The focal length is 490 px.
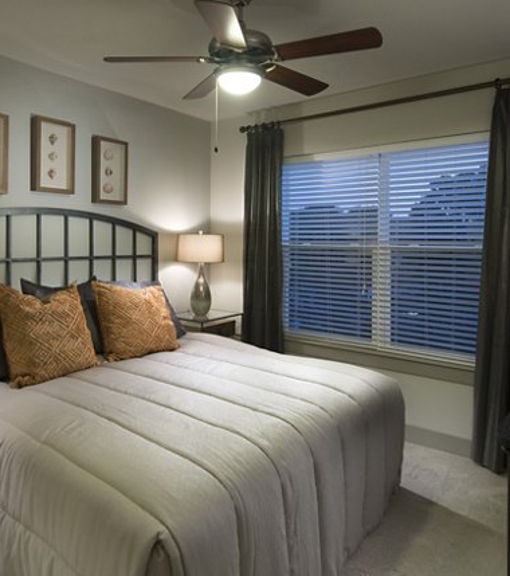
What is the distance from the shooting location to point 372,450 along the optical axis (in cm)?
243

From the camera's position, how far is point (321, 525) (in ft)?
6.47

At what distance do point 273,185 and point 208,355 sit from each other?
1.85 metres

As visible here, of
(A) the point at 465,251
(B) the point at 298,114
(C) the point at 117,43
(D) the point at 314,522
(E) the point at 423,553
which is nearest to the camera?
(D) the point at 314,522

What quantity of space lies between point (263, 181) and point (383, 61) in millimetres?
1369

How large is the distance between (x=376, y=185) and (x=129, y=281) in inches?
82.8

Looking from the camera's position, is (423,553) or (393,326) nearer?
(423,553)

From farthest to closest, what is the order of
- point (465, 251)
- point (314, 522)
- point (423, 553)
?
point (465, 251), point (423, 553), point (314, 522)

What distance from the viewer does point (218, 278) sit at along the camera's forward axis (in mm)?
4925

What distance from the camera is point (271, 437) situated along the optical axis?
6.10ft

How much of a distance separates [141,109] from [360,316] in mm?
2494

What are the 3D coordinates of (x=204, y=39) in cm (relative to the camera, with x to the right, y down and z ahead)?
(-31, -147, 295)

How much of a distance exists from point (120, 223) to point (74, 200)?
1.44 feet

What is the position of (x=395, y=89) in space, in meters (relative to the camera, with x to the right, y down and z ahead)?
(1.02, -1.47, 3.82)

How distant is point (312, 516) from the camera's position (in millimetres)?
1887

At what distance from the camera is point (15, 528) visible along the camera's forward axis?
161 cm

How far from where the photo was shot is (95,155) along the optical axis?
3672mm

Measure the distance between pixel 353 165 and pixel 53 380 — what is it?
2.87m

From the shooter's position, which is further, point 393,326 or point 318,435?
point 393,326

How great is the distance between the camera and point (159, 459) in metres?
1.59

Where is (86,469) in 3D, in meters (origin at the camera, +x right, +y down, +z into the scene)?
(-0.55, 0.59, 1.53)

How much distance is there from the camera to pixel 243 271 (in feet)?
15.1

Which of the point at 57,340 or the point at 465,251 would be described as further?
the point at 465,251
